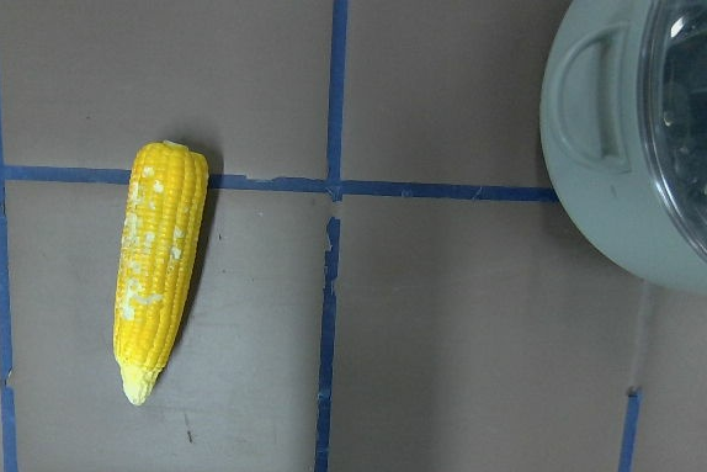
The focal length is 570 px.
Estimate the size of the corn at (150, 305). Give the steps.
True span: about 18.3 cm
Endpoints: (136, 405), (173, 144)
Span in pixels = sqrt((173 - 136)^2 + (405 - 144)^2) = 264 px
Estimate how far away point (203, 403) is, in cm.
43.5
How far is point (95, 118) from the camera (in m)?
0.397
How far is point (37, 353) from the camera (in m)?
0.426
